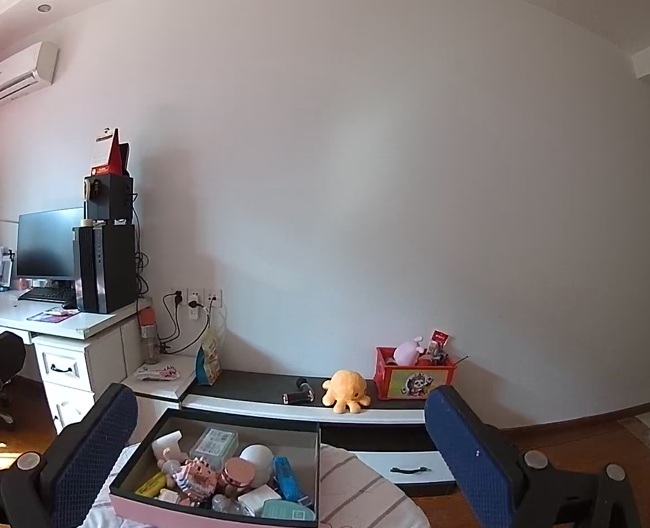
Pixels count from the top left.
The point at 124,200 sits one hundred thirty centimetres from the camera.
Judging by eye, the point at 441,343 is one hundred fifty-two centimetres from the camera.
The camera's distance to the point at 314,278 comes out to one hundred fifty centimetres.
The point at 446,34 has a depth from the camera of one hundred forty-one centimetres.
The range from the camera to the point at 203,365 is one hundred thirty-three centimetres.
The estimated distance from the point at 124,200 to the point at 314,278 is ninety-one centimetres.
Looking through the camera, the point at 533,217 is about one hundred fifty centimetres away.
